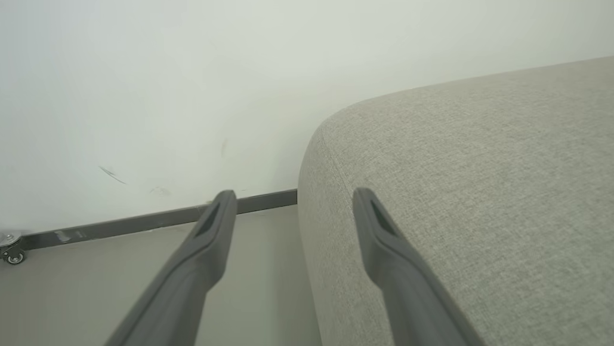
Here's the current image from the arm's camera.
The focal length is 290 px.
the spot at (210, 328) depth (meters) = 0.512
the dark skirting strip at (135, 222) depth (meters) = 0.736
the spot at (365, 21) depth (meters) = 0.577
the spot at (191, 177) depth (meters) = 0.698
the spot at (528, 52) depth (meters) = 0.666
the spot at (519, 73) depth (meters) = 0.359
